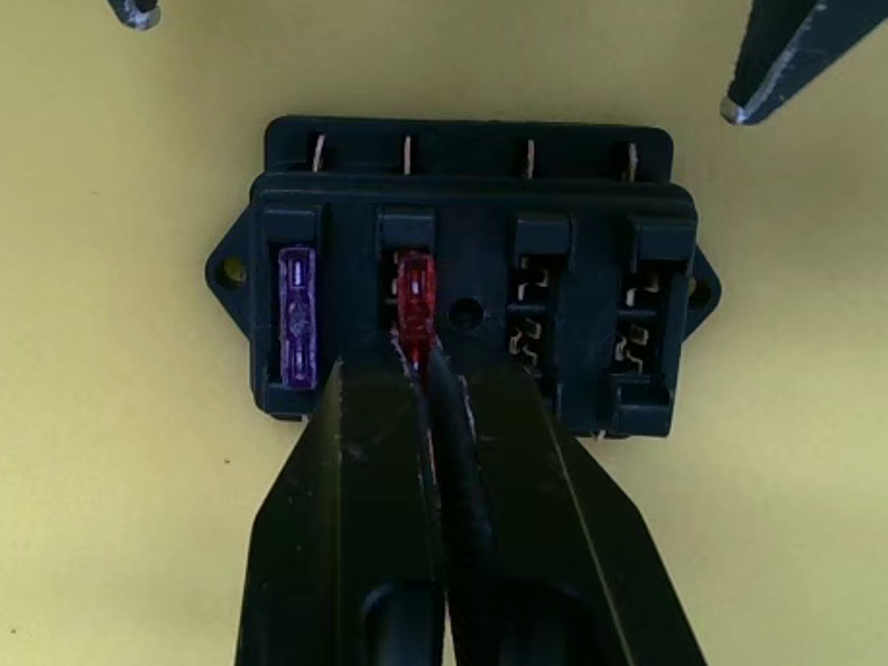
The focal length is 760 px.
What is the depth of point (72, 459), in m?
0.131
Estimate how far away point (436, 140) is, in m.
0.113
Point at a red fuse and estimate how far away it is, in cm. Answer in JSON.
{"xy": [414, 277], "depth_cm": 10.6}
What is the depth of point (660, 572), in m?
0.061
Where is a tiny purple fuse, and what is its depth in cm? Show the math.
Location: (298, 310)
Endpoints: (297, 246), (297, 388)
Size in pixels = 388 - 246 = 142 px
Real size ≈ 2.0 cm
Depth = focal length · real size / size in pixels = 760 · 2.0 / 142 = 10.7 cm
